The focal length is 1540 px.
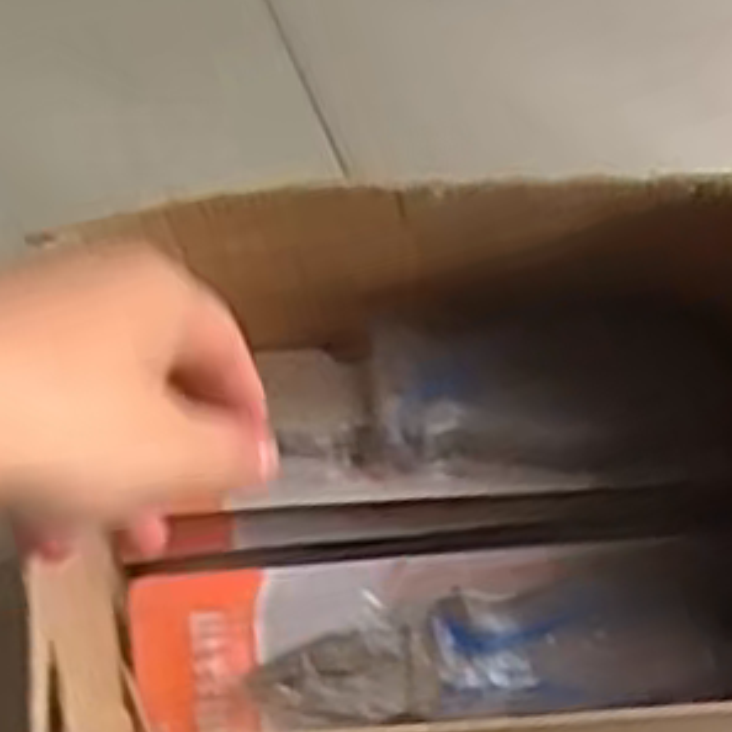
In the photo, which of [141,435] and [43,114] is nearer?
[141,435]

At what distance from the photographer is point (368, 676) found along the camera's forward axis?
548mm

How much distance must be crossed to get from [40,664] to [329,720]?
0.410ft

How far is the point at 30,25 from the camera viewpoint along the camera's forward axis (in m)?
0.807

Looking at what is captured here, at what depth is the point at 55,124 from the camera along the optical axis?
0.790 m

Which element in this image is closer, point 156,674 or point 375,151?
point 156,674

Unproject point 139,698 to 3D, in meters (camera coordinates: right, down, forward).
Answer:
(-0.082, 0.121, 0.555)

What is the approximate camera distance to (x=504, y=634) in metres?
0.549

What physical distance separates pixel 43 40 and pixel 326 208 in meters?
0.348

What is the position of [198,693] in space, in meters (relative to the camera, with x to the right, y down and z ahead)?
(-0.061, 0.119, 0.553)

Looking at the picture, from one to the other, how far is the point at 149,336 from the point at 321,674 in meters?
0.247

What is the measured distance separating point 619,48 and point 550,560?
0.338 m

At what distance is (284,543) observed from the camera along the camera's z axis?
22.74 inches

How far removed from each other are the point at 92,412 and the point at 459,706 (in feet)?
0.900

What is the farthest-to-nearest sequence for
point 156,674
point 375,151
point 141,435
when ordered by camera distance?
point 375,151 > point 156,674 > point 141,435

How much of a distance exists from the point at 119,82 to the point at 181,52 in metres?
0.035

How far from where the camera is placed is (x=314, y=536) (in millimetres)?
576

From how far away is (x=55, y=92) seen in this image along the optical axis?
31.32 inches

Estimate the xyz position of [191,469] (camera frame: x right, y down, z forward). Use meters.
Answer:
(-0.038, 0.022, 0.330)

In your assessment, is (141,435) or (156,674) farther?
(156,674)

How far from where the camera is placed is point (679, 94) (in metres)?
0.782

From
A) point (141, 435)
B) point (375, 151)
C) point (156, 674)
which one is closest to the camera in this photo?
point (141, 435)

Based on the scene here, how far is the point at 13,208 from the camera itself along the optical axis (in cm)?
77.7
